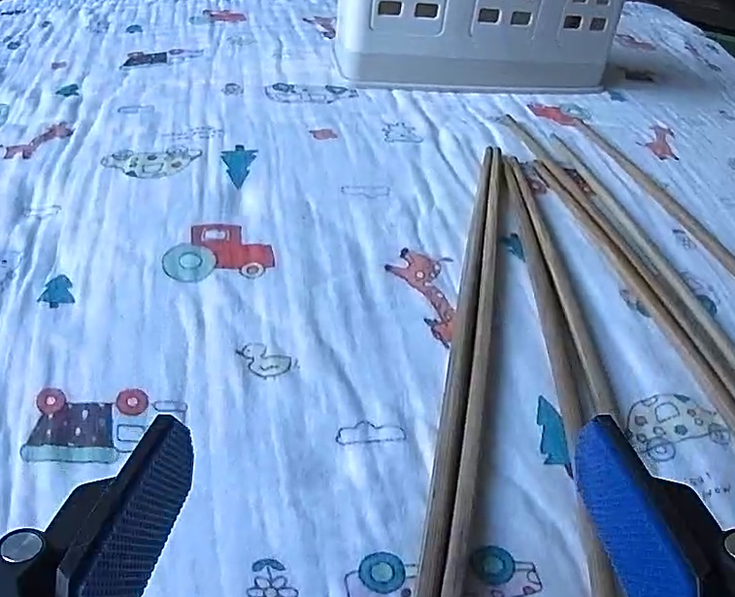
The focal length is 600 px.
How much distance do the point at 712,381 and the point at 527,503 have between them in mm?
96

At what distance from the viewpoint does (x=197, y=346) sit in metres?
0.208

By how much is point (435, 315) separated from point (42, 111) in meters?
0.269

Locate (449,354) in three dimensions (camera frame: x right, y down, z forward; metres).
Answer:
(0.030, 0.021, 0.216)

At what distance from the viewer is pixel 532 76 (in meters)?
0.367

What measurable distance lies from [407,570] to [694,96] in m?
0.437

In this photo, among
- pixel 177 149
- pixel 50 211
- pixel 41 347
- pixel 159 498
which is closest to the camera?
pixel 159 498

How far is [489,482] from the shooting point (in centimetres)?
18.1

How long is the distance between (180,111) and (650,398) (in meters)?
0.284

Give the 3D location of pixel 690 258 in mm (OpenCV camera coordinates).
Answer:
(160, -18, 266)

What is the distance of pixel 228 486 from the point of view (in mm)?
173

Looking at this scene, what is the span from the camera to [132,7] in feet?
1.436

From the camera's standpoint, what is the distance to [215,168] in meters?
0.280

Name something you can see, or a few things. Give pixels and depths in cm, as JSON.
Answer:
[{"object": "white cloth", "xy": [40, 220], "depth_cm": 24.7}]

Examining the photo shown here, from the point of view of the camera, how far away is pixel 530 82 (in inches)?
14.54

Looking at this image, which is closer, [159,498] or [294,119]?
[159,498]

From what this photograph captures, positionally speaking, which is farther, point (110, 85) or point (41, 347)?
point (110, 85)

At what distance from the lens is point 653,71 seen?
0.441 metres
